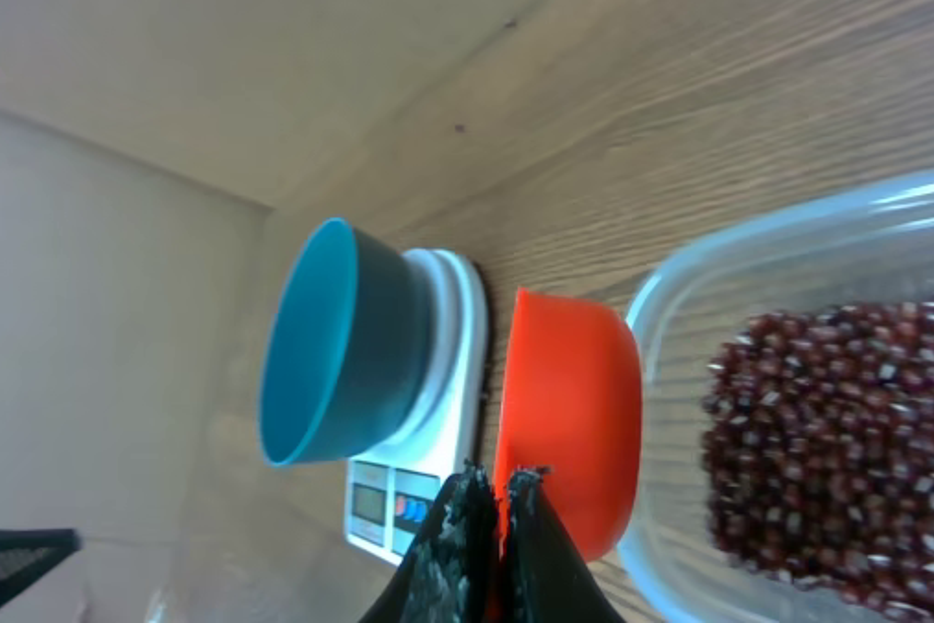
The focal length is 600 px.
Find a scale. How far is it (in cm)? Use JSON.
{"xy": [396, 474], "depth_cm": 41.5}
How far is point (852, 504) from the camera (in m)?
0.174
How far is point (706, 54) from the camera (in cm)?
31.4
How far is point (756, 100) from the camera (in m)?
0.280
